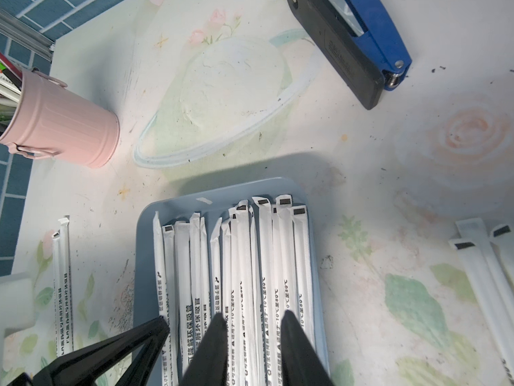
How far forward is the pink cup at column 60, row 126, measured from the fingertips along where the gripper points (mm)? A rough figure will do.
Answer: 229
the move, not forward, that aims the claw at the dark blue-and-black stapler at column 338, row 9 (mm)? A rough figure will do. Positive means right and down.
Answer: (82, -132)
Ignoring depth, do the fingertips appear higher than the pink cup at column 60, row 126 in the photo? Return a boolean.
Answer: False
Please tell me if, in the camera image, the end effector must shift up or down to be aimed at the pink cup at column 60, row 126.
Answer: up
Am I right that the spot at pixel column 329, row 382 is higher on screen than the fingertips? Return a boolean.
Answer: False
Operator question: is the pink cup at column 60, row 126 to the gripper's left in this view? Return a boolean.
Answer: True
